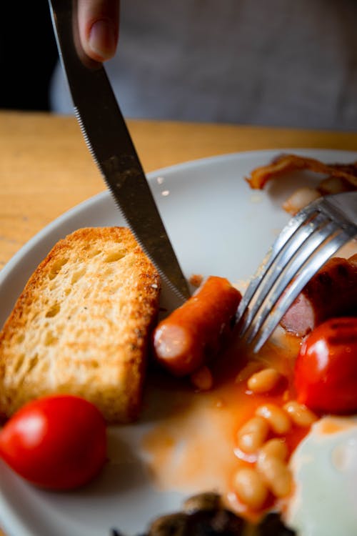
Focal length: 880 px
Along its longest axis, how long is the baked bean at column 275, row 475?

14 mm.

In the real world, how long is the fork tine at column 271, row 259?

55 mm.

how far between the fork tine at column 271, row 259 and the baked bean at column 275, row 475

90 mm.

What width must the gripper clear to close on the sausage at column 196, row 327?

21 mm.

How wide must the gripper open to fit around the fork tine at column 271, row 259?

4 mm.

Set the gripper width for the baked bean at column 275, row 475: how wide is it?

9 mm.

